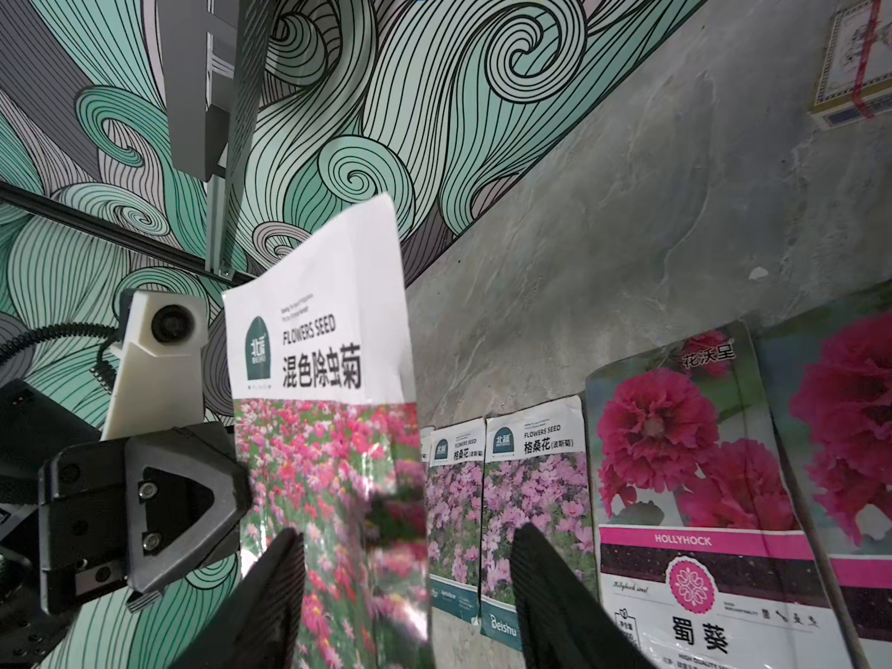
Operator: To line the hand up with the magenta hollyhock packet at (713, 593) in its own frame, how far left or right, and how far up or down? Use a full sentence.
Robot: It's 159 millimeters right and 109 millimeters down in the gripper's frame.
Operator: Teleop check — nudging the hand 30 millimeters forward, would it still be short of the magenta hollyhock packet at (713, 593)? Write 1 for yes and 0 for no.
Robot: 1
